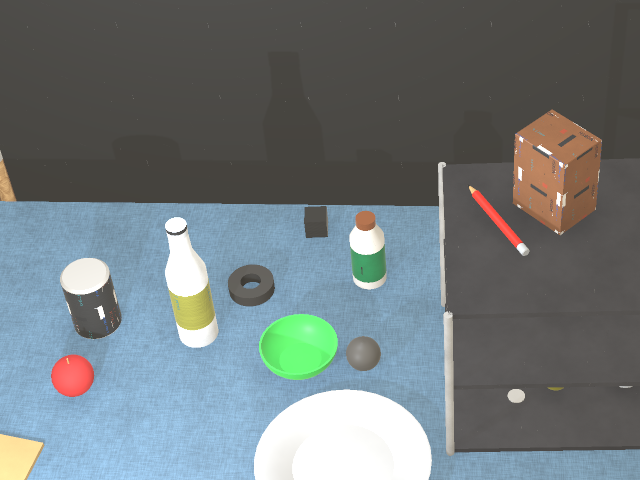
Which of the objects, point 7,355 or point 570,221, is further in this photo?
point 7,355

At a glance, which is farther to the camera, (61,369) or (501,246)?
(61,369)

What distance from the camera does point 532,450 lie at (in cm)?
187.8

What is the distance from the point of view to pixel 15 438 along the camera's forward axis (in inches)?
76.95

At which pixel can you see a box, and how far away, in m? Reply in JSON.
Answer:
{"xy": [556, 171], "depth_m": 1.697}

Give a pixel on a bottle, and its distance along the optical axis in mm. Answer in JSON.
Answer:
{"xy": [367, 252], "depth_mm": 2055}

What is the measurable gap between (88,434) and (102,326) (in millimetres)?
182

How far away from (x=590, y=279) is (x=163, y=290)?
0.730 m

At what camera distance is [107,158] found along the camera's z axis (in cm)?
245.0

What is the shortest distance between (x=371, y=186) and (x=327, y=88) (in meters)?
0.233

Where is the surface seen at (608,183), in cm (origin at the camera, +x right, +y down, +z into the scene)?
(38.5, -7.5, 182.5)

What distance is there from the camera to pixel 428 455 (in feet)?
6.123

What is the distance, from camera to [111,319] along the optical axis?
2.068 metres

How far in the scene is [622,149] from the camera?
231.9cm

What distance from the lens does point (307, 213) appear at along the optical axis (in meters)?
2.191

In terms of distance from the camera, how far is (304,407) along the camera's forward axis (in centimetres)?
194.3

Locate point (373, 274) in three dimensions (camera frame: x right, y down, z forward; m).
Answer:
(0.082, 0.053, 2.091)

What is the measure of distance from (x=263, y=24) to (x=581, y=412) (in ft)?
2.625

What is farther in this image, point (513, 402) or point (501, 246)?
point (513, 402)
